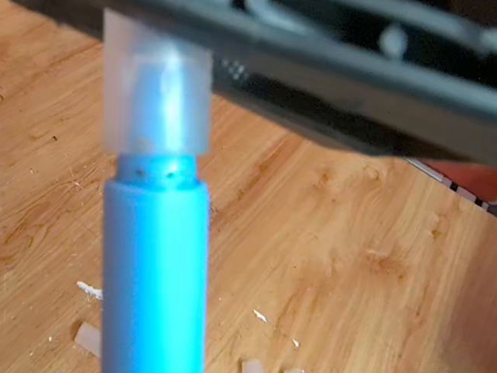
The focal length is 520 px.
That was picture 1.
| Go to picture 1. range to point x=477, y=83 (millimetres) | 65 |
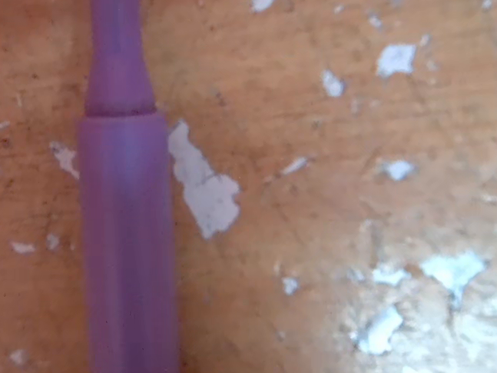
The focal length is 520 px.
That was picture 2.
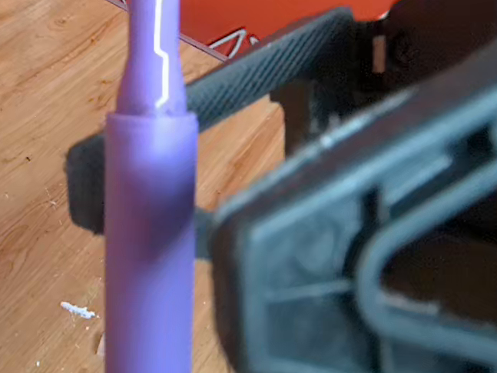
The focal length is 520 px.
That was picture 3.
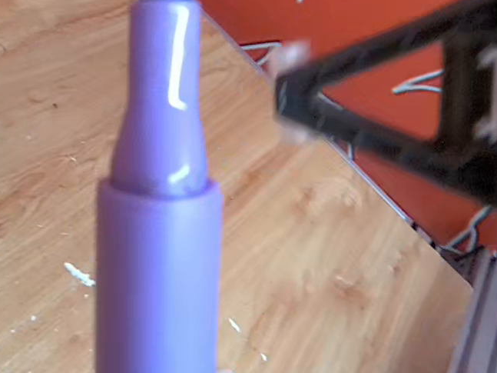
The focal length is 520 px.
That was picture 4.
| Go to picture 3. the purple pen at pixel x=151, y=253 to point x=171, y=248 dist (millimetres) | 3 |
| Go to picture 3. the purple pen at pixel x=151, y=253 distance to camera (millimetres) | 79 |
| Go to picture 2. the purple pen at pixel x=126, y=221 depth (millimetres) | 78 |
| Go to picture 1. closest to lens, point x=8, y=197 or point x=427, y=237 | point x=8, y=197 |
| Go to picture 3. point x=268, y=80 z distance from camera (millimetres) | 118 |
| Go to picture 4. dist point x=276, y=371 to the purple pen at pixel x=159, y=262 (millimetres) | 424 |
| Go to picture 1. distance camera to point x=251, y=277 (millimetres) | 470 |
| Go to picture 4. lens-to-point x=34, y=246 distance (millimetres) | 383 |
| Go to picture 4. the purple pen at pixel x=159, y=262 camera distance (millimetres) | 55 |
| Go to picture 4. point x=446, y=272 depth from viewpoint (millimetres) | 663 |
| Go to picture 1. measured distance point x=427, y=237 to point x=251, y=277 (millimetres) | 208 |
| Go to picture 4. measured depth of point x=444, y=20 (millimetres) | 180 |
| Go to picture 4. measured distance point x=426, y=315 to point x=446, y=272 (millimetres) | 80 |
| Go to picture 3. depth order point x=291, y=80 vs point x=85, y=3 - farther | point x=85, y=3 |
